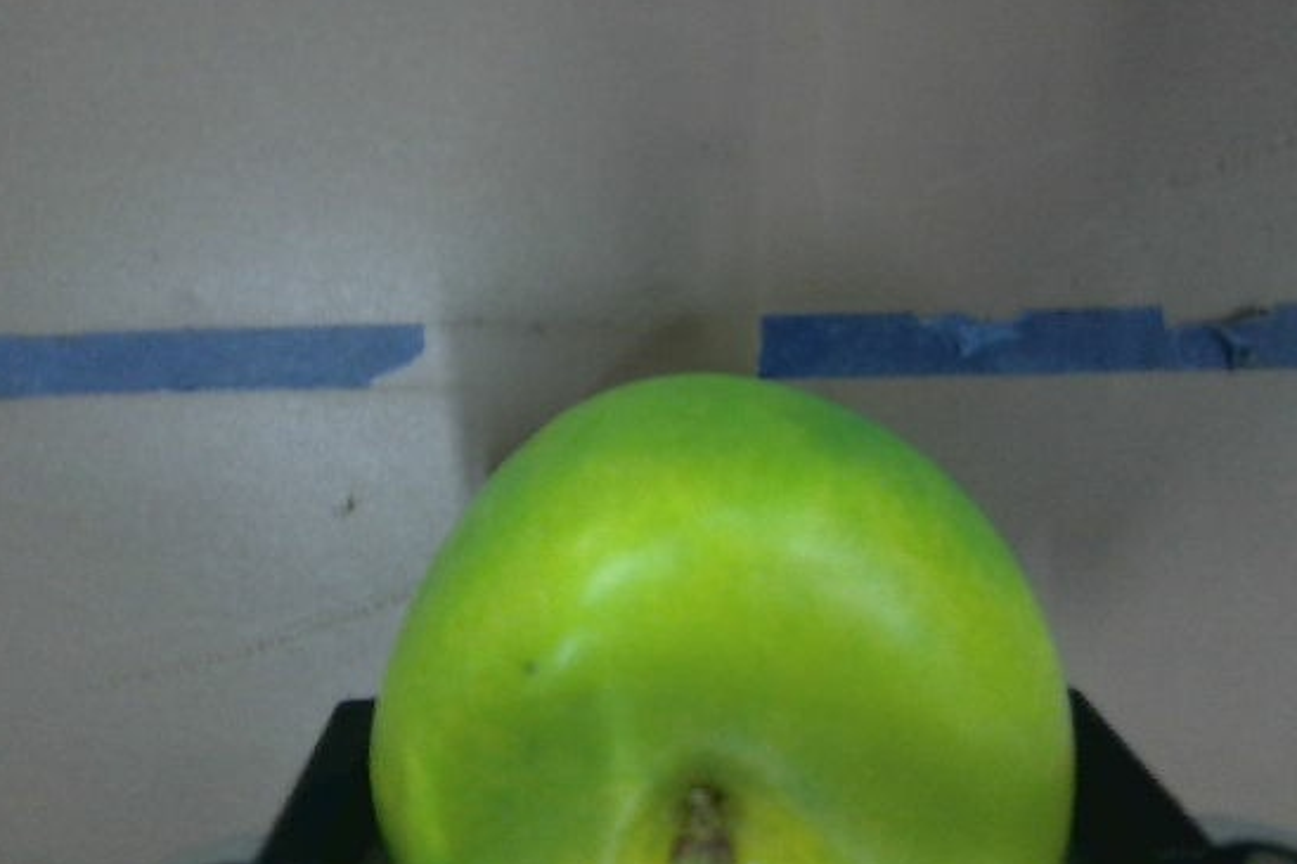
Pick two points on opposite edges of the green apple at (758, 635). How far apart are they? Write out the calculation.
Actual size ≈ 8.6 cm
Opposite edges: (401, 635), (1047, 635)
Size in pixels = 1047 - 401 = 646 px
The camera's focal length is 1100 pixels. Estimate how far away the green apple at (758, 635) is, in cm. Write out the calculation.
Distance = focal length · actual size / size in pixels = 1100 · 8.6 / 646 = 14.6 cm
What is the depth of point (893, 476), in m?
0.15
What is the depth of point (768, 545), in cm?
13.8
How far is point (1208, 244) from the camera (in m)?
0.16
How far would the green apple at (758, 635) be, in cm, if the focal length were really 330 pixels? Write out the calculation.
Distance = focal length · actual size / size in pixels = 330 · 8.6 / 646 = 4.4 cm
